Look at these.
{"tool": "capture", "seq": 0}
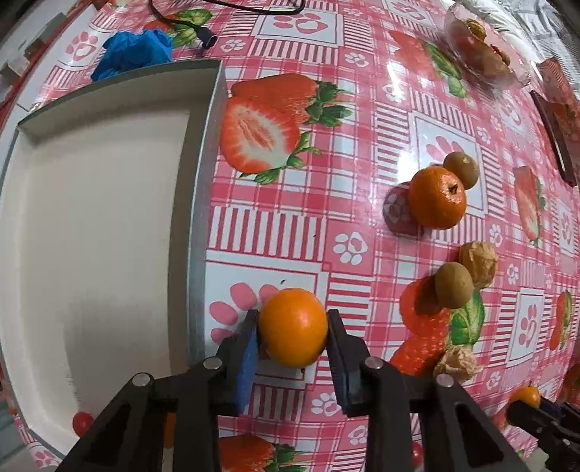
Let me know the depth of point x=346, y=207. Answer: Close to 13.5 cm.
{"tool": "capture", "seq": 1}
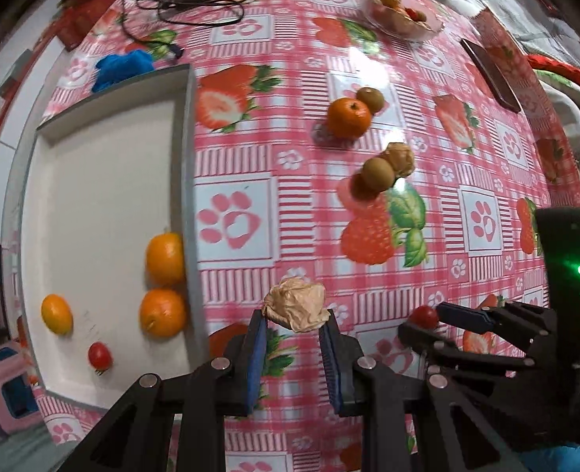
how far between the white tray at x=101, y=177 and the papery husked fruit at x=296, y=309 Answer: Roughly 21.5 cm in a straight line.
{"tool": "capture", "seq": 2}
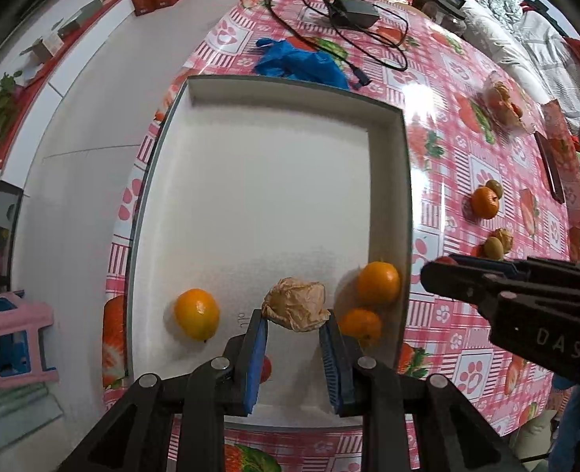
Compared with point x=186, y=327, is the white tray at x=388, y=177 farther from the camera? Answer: Yes.
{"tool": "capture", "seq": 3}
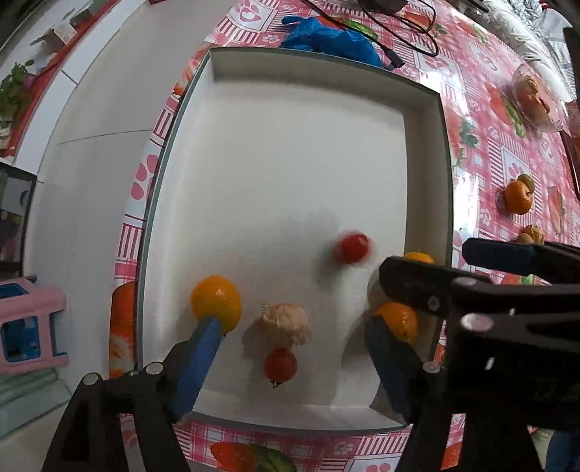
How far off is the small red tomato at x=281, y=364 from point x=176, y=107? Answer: Straight line: 21.8 cm.
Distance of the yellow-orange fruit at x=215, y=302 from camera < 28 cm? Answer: Yes.
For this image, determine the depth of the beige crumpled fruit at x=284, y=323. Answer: That's 14.4 cm.
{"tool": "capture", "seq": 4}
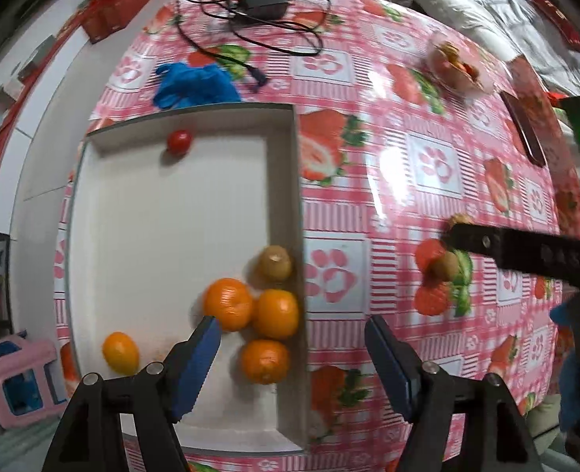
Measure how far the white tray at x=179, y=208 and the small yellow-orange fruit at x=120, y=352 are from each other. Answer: Best guess: 13.3 cm.
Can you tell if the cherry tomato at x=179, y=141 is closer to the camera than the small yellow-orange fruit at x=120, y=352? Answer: No.
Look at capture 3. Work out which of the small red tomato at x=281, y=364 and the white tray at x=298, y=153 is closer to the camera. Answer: The small red tomato is the nearer one.
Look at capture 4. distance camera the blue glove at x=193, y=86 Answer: It's 19.9 cm away.
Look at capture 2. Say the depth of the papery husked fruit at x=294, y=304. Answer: Estimated at 10.4 cm.
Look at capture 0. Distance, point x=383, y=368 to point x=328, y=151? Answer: It's about 11.9 cm.
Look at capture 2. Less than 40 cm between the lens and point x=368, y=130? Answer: Yes.
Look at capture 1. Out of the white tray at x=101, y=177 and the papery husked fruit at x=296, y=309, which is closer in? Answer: Pretty sure it's the papery husked fruit.
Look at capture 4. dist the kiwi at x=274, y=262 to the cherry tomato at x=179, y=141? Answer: They're about 13.4 cm apart.
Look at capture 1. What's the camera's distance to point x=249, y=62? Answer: I'd estimate 20.4 cm.
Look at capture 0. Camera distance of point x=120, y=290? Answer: Point x=120, y=290 sits about 11.8 cm away.
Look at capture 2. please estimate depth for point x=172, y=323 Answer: The depth is 17.8 cm.
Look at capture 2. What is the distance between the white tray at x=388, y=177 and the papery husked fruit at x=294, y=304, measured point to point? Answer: Approximately 17.0 cm.
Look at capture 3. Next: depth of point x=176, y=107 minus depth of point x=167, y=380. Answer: That's about 10.4 cm.
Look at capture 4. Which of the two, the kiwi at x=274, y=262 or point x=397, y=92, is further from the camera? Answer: That would be point x=397, y=92.
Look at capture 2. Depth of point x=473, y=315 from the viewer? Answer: It's 20.6 cm away.
